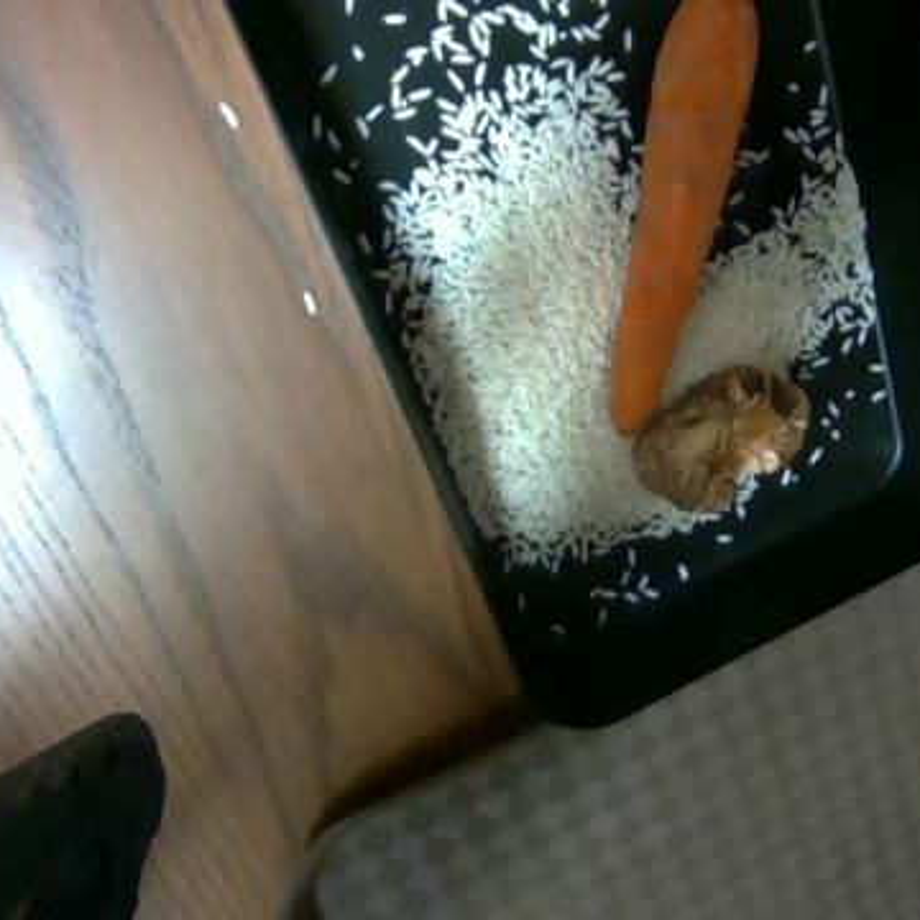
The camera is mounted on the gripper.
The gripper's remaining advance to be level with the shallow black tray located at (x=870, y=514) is 21.5 centimetres.
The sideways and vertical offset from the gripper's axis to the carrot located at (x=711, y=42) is 4.4 centimetres right and 7.6 centimetres up.
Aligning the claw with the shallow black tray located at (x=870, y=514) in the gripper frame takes 12.4 centimetres right and 9.1 centimetres down.
